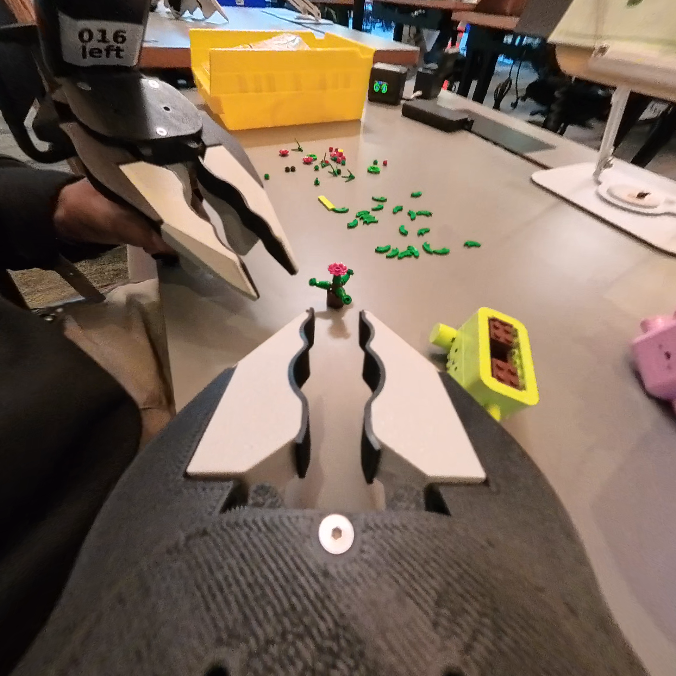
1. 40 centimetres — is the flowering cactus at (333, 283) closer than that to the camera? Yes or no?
yes
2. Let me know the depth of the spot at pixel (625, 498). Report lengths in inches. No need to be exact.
6
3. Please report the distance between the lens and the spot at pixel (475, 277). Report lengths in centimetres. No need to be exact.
28
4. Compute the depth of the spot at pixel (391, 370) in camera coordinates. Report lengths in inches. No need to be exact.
4
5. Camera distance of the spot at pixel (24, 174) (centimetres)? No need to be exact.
23
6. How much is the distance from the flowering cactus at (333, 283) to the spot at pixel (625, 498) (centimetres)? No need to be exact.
23
